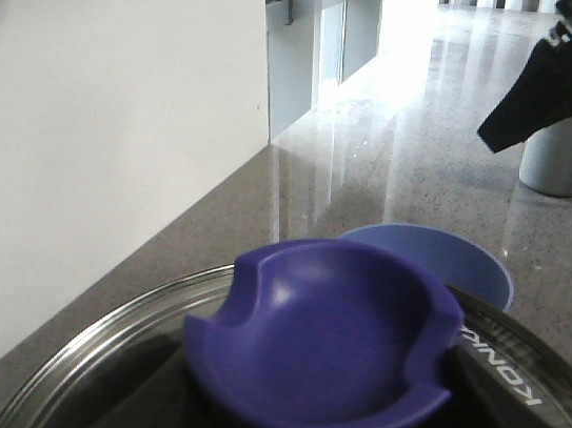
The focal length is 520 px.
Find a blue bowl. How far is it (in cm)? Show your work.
Pixel: (329, 337)
Opposite edges: (187, 318), (439, 362)
Apparent size = sqrt((439 - 187)^2 + (362 - 318)^2) = 256 px
True size: about 5.5 cm
Depth = focal length * true size / apparent size = 520 * 5.5 / 256 = 11.2 cm
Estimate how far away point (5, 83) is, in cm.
34.7
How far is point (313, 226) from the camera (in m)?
0.575
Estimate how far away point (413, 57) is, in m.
1.287
